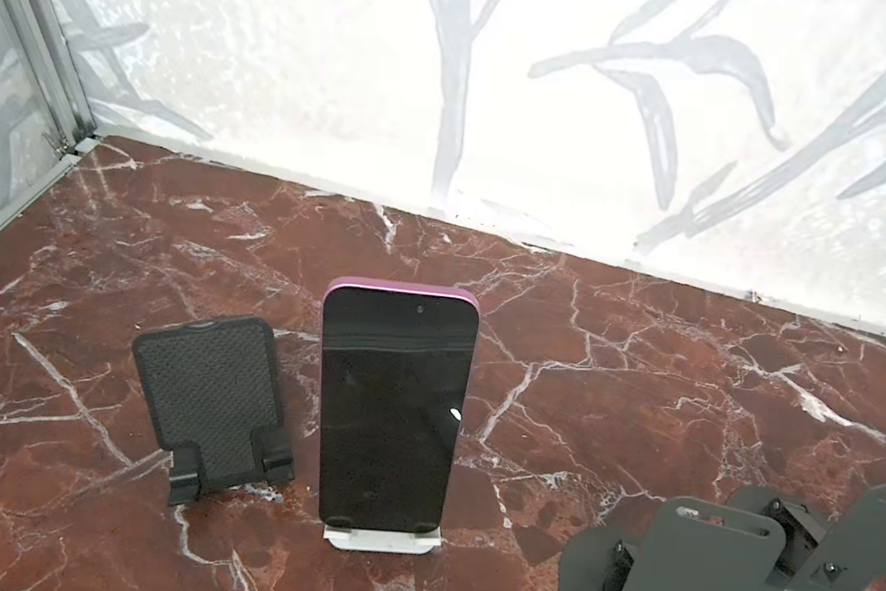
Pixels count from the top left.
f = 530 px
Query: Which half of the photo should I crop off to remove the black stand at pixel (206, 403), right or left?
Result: left
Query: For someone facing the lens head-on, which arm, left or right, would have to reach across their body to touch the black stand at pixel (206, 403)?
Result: left
